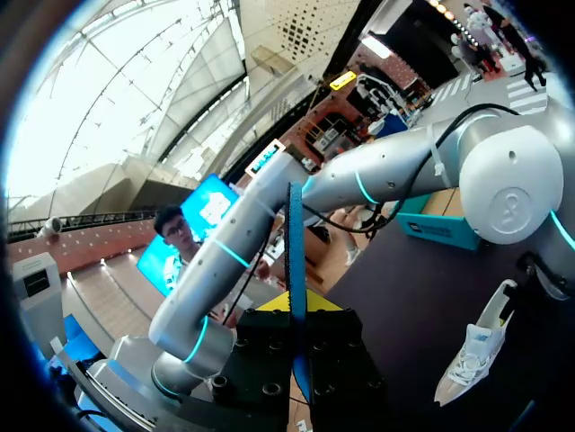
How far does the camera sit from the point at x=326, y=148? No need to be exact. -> 5.3 meters
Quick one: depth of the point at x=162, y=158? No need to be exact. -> 4.5 meters
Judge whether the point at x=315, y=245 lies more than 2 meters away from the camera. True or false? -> True
